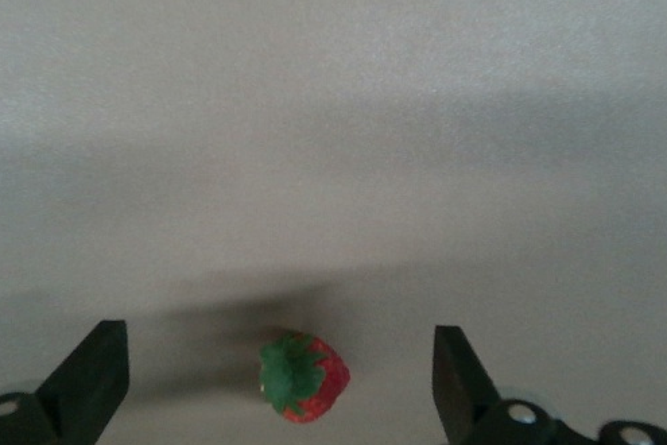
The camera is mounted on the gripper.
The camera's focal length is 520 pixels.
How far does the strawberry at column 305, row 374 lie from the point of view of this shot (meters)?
0.183m

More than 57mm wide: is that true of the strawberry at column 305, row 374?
no

